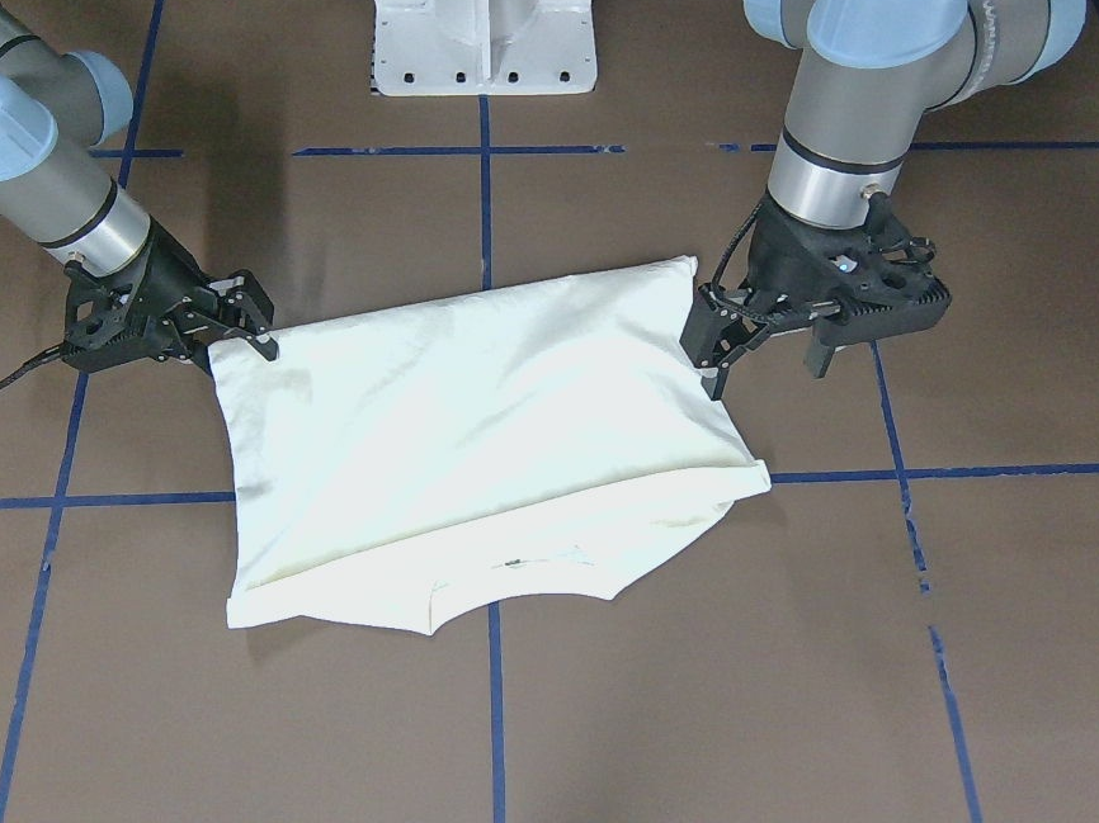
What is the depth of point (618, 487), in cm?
81.4
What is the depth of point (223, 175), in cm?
96.8
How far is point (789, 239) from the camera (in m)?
0.551
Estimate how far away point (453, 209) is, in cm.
96.3
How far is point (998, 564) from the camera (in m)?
0.821
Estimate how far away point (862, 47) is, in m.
0.463
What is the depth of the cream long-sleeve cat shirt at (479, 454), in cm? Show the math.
Actual size ≈ 47.9 cm
Edges: (231, 497), (727, 410)
Size in the image = √((727 - 231)² + (497 - 410)²) = 504 px
Focal length ≈ 880 px
Distance from the camera = focal length · actual size / size in the image = 880 · 47.9 / 504 = 83.6 cm
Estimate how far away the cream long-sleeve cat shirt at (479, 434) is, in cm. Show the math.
Actual size ≈ 28.7 cm
Edges: (455, 295), (503, 573)
Size in the image = √((503 - 455)² + (573 - 295)²) = 282 px
Distance from the camera = focal length · actual size / size in the image = 880 · 28.7 / 282 = 89.6 cm
